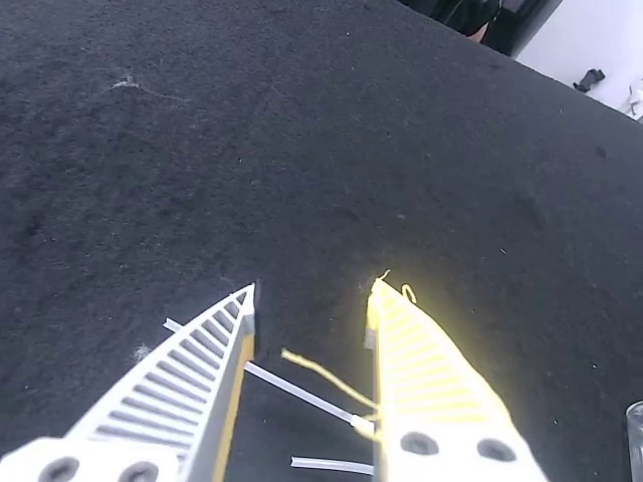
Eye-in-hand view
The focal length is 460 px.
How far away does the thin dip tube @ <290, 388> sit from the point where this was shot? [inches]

The camera is 7.9 in from the thin dip tube @ <290, 388>.

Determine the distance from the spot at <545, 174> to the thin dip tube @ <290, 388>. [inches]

It comes to 9.8 in.

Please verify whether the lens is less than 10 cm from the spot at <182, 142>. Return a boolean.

False

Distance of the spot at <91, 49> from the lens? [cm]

About 28.7 cm.

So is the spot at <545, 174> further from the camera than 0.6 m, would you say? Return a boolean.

False

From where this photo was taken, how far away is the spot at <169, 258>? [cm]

It's about 22.0 cm away.

